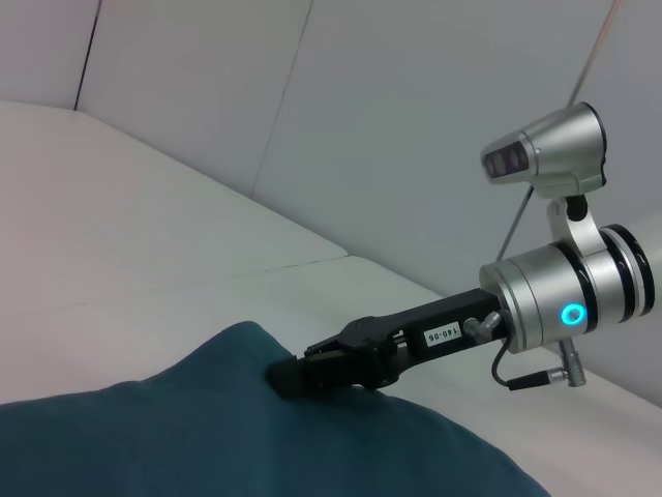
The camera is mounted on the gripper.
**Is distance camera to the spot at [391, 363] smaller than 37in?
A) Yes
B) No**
A

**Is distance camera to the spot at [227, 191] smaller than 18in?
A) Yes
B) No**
B

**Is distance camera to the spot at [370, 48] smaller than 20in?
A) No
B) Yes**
A

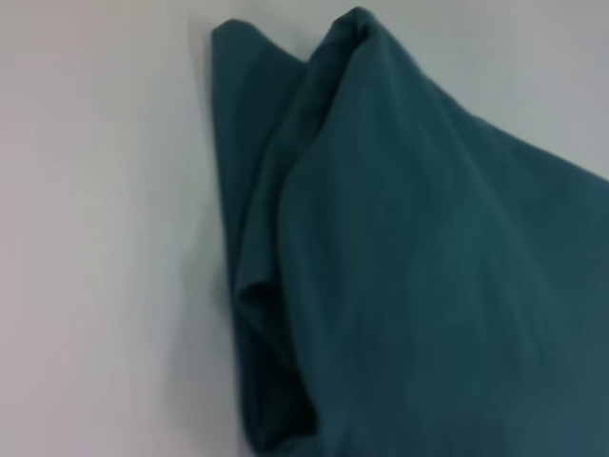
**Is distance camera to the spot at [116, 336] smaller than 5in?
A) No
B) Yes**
A

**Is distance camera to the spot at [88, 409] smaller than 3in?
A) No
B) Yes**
A

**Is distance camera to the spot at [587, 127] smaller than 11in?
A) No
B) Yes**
A

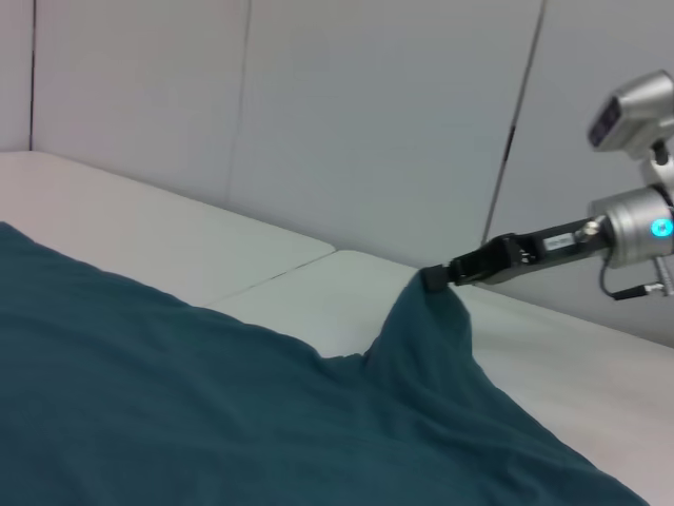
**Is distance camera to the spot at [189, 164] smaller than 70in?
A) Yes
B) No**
A

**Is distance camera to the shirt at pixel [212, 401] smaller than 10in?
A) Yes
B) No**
B

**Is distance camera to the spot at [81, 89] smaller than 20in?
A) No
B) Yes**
A

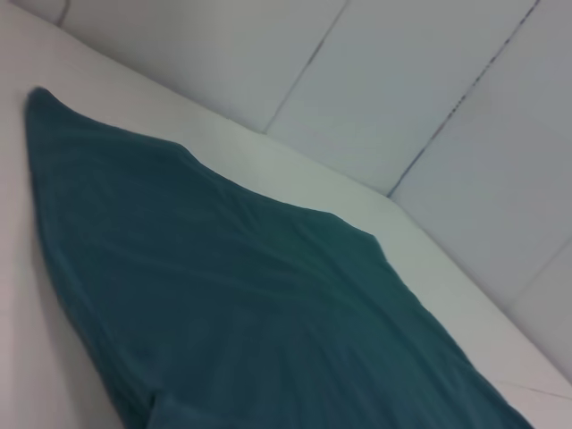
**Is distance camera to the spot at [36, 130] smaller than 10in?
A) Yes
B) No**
B

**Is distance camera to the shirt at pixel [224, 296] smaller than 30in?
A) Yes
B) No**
A

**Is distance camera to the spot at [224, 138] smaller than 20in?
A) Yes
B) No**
B

